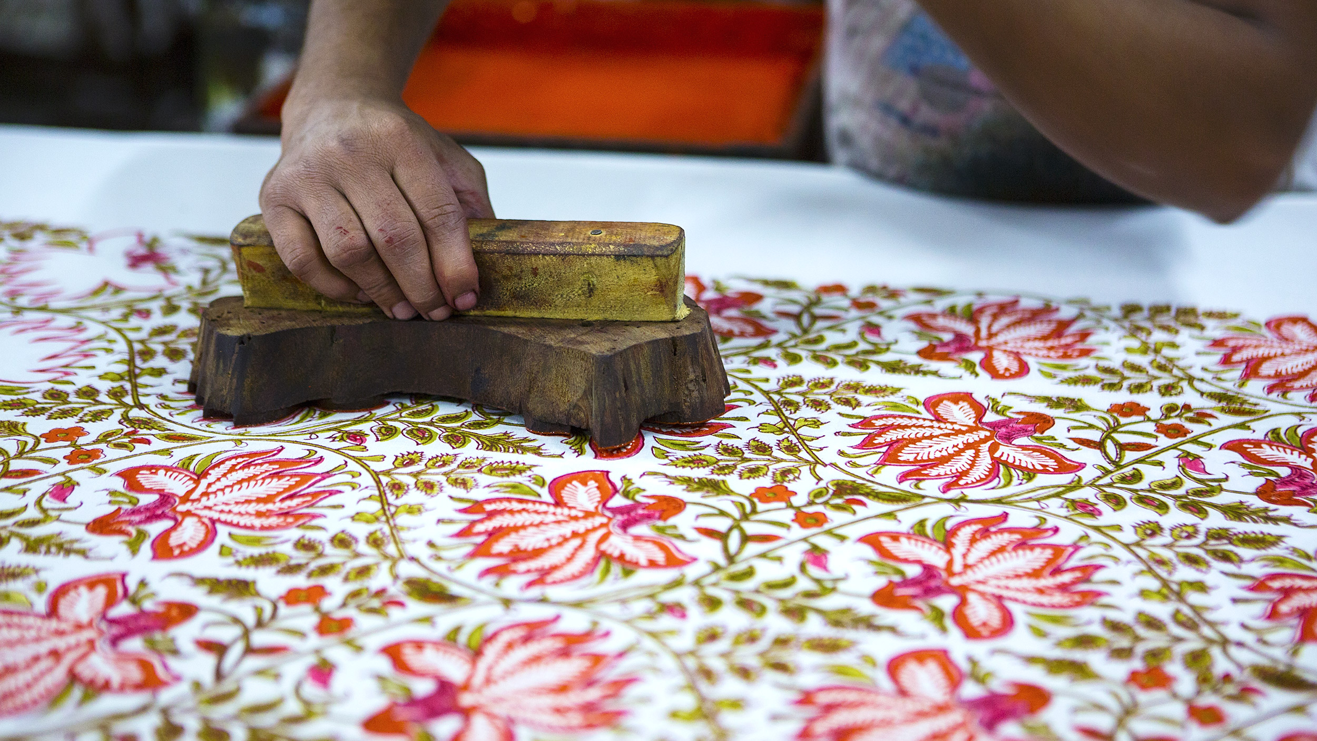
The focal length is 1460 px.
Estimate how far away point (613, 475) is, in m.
0.650
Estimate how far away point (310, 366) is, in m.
0.697
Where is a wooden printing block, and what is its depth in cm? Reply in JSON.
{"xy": [469, 350], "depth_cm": 69.8}
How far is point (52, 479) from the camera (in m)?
0.635
